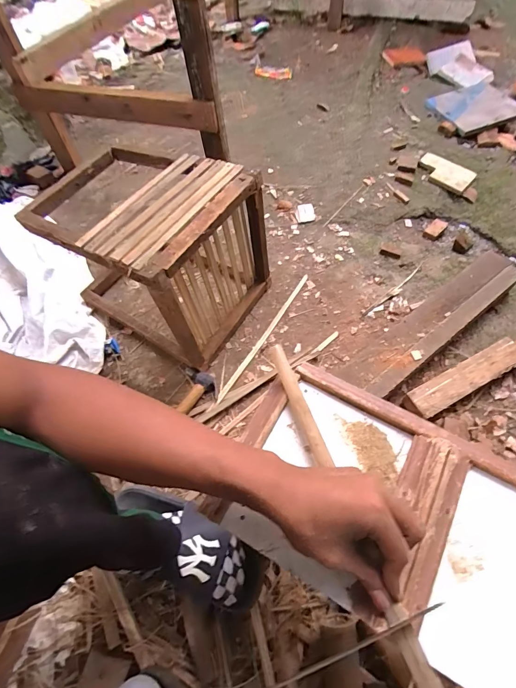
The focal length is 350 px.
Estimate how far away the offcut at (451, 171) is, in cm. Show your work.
Edges: (419, 162), (471, 184)
Physical span: about 18.3 cm
Apparent span = sqrt((471 - 419)^2 + (184 - 162)^2) = 56 px
Distance = focal length * physical span / apparent span = 350 * 18.3 / 56 = 114.4 cm
